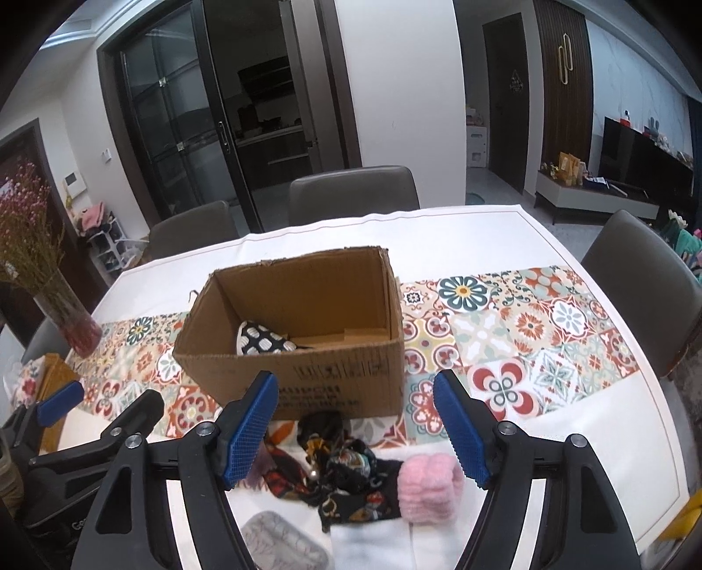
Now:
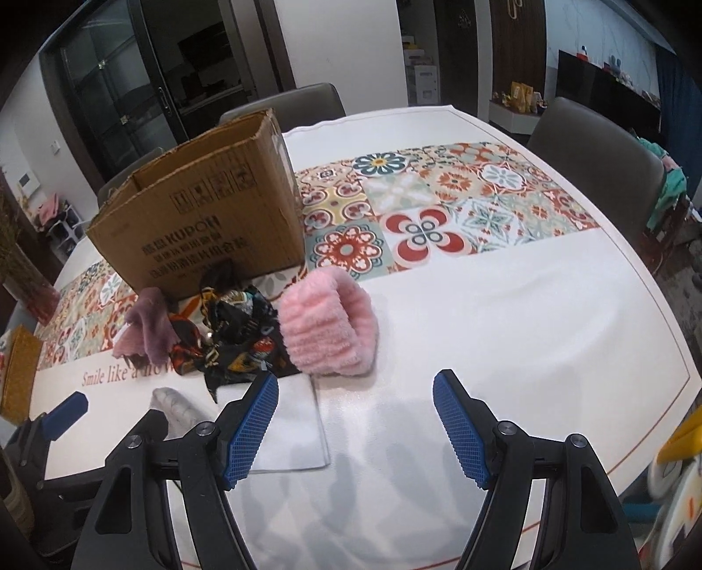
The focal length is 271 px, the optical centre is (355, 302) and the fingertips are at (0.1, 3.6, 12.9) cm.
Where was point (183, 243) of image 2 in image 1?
[295, 395]
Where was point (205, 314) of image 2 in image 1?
[311, 455]
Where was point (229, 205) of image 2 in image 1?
[355, 382]
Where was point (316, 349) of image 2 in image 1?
[424, 512]
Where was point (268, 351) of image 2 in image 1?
[379, 503]
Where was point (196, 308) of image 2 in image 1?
[290, 435]
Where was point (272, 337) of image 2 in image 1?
[383, 492]
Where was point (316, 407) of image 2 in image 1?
[410, 539]
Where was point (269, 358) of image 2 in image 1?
[380, 508]
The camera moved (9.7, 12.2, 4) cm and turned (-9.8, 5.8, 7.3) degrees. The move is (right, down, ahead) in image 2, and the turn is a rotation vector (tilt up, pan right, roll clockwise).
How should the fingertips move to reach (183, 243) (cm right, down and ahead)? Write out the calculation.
Same point in image 1: (295, 395)
Lens distortion: too large to triangulate
Depth by eye ≈ 23.5 cm
Right of the camera ≈ -17.7 cm
Down from the camera ≈ -6.1 cm
Offset = (right, down, depth) - fingertips = (-17.7, -6.1, 23.5) - (0.1, 3.6, 12.9) = (-17.8, -9.7, 10.6) cm
Would closing now pinch that exact spot? no
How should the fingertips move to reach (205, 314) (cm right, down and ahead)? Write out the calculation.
Same point in image 1: (311, 455)
Lens distortion: too large to triangulate
Depth by eye ≈ 24.9 cm
Right of the camera ≈ -15.4 cm
Down from the camera ≈ 1.3 cm
Offset = (right, down, depth) - fingertips = (-15.4, 1.3, 24.9) - (0.1, 3.6, 12.9) = (-15.5, -2.3, 12.0) cm
Would closing now pinch that exact spot? no
